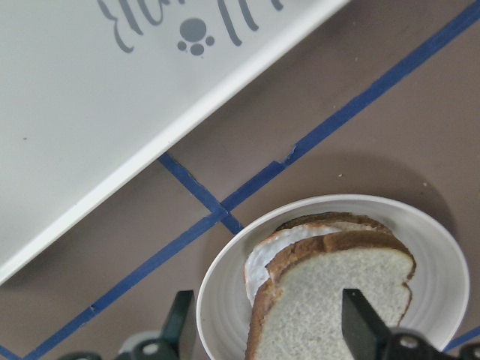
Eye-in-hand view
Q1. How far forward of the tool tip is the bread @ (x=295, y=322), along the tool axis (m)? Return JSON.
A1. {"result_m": 0.066}

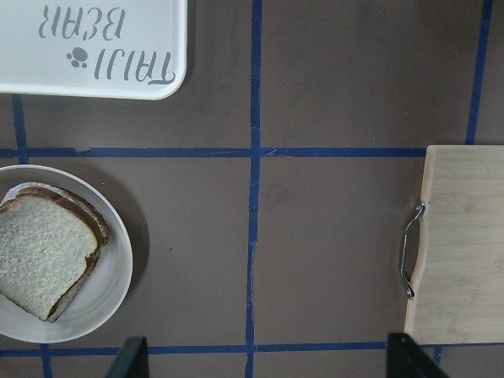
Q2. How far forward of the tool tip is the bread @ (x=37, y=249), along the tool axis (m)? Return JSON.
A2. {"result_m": 0.235}

